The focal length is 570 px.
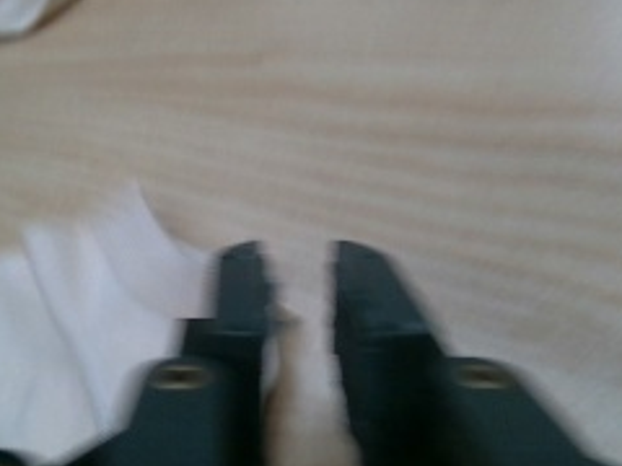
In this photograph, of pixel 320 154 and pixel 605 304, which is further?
pixel 320 154

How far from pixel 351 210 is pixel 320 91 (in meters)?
0.049

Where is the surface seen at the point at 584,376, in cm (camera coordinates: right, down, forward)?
(5.4, 2.9, 11.7)

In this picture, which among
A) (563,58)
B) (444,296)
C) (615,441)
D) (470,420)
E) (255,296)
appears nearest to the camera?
(470,420)

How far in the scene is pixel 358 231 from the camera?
150mm

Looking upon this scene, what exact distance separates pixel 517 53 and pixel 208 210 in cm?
10.0

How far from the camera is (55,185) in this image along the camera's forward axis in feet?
0.637

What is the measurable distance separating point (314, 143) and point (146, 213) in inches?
2.19

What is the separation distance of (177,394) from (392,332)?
0.096ft

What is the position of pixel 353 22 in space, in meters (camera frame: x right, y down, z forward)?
(0.014, -0.072, 0.198)

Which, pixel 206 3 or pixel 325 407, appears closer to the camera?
pixel 325 407

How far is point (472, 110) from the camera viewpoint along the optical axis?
16.3cm

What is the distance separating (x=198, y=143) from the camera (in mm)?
186

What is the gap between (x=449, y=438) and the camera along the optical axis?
0.064 meters

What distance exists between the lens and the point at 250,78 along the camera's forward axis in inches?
7.73

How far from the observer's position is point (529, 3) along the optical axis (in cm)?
18.0

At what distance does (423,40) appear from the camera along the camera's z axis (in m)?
0.184

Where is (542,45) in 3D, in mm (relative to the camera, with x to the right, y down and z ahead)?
(65, -53, 169)

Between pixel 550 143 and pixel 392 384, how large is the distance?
9.9cm

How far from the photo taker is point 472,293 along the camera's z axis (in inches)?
5.23

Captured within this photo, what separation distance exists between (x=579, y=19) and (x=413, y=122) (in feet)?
0.183

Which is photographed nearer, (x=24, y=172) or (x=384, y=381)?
(x=384, y=381)

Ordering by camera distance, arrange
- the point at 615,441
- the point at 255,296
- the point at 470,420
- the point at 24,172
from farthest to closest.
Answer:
1. the point at 24,172
2. the point at 615,441
3. the point at 255,296
4. the point at 470,420
